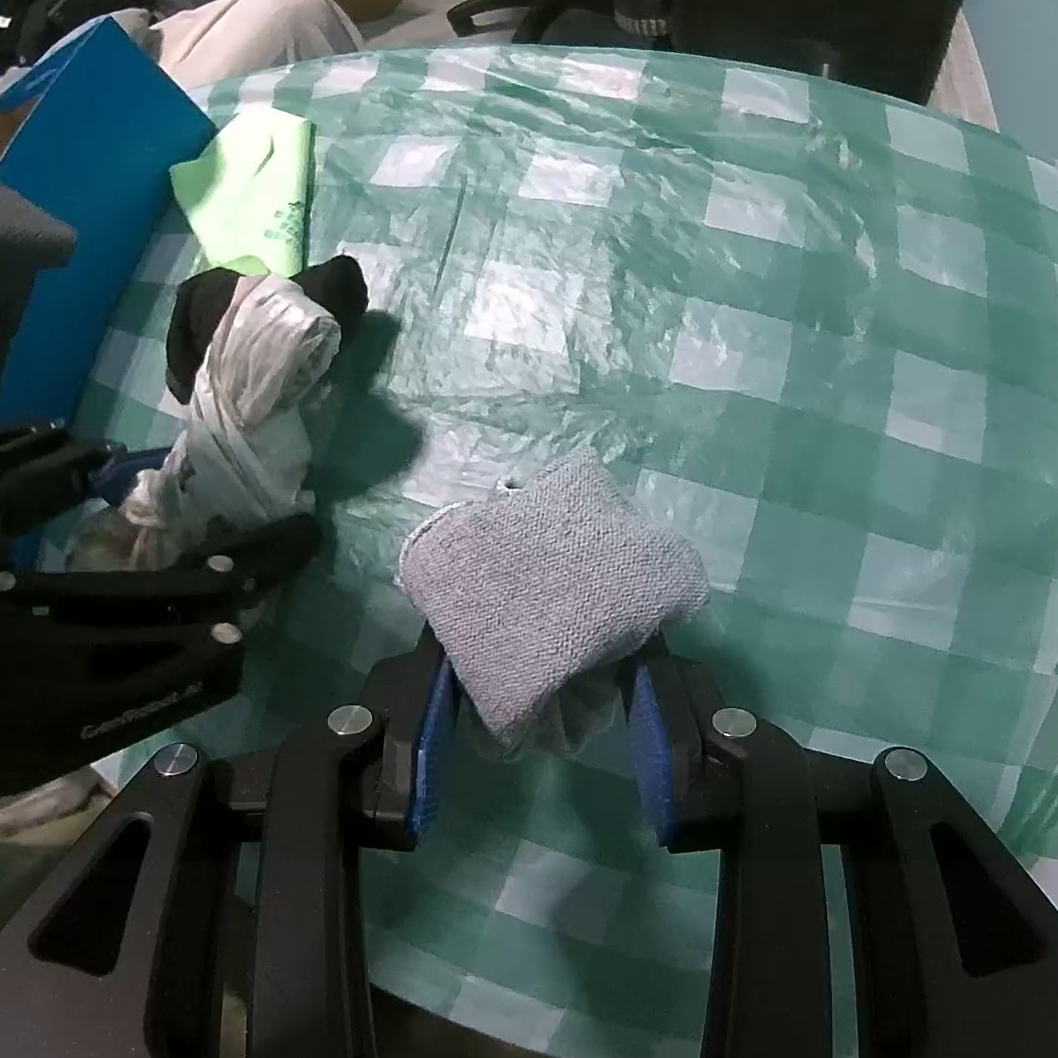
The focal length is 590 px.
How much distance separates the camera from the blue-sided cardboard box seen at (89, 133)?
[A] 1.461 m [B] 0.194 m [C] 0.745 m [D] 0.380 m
B
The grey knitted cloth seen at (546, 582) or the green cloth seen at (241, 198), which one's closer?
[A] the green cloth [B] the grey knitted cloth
B
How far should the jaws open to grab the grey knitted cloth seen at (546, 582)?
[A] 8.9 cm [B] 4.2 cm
B
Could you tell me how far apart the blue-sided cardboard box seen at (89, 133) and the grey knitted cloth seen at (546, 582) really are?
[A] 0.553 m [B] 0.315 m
B
